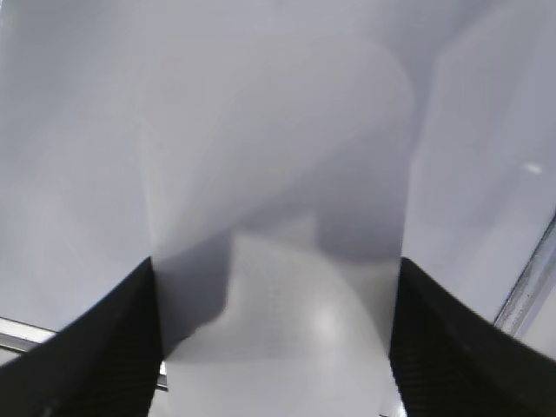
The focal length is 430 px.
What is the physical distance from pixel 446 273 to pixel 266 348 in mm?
162

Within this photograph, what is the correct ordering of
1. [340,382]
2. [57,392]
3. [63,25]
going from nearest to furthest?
[57,392] → [340,382] → [63,25]

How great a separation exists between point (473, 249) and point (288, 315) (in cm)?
16.5

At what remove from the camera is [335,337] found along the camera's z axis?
0.110 m

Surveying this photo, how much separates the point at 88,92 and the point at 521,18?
0.206 metres

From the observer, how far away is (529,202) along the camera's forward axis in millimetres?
225

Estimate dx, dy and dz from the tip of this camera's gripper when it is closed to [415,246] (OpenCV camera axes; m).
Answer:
(0.076, 0.004, 0.114)

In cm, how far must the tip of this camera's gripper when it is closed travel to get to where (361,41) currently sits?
12.9

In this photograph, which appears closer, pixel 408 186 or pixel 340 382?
pixel 340 382

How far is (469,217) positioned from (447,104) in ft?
0.205

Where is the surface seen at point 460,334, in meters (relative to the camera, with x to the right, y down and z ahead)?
(0.033, 0.026, 0.080)

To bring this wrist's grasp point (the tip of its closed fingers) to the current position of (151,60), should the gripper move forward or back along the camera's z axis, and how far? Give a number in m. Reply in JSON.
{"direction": "forward", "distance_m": 0.081}

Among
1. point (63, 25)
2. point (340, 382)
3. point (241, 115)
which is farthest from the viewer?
point (63, 25)

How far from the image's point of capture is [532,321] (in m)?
0.258

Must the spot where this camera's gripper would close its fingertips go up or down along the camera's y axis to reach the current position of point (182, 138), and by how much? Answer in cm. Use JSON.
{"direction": "up", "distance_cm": 3.7}

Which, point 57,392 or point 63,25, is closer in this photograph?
point 57,392

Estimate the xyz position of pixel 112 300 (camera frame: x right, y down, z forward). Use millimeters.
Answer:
(-36, 23, 92)

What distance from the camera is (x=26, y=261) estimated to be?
0.772 feet

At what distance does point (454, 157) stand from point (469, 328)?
0.154 meters

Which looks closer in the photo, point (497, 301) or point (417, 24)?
point (417, 24)

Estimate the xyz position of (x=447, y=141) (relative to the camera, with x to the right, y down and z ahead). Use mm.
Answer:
(85, -26, 216)

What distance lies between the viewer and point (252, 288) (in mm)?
104

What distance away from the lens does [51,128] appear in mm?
212

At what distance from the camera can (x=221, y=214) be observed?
99mm

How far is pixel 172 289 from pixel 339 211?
0.148ft

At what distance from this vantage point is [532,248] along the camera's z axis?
233 millimetres

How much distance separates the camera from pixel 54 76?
205 mm
